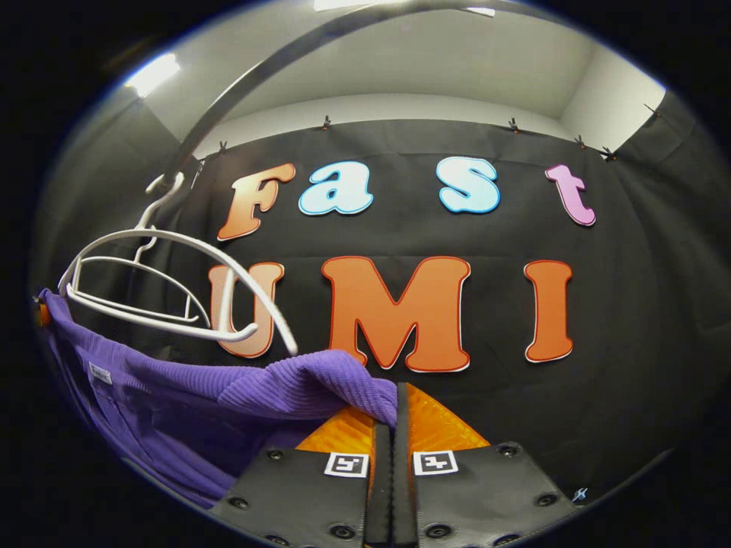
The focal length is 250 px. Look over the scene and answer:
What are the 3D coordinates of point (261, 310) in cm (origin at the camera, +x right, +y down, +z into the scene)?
(-31.2, 12.2, 67.3)

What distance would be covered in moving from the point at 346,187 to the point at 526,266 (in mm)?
591

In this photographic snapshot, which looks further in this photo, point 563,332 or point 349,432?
point 563,332

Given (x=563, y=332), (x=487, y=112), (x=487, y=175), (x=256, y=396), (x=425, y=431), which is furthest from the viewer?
(x=487, y=112)

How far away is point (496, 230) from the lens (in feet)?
1.926

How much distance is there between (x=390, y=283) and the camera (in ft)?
1.977

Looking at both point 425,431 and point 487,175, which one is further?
point 487,175

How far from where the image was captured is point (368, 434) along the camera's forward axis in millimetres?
83

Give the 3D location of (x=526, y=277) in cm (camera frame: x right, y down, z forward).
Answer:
(41.9, 0.8, 53.7)

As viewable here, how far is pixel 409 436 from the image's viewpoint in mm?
78

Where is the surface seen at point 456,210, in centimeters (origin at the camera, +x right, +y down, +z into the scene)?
(25.0, -20.4, 62.5)

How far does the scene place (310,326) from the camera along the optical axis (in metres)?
0.616

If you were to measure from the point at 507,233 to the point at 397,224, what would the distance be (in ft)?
1.018

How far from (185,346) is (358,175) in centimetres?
97.6

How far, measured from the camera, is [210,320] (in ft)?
2.325

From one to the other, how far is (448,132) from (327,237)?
2.099ft

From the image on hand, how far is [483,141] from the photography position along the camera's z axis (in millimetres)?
699

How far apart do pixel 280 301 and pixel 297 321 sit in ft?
0.273

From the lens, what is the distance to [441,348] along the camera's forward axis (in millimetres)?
531

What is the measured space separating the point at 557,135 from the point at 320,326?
4.952 feet

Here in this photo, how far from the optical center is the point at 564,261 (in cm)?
52.1

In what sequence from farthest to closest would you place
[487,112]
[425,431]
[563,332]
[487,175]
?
[487,112]
[487,175]
[563,332]
[425,431]

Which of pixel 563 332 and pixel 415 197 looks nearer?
pixel 563 332
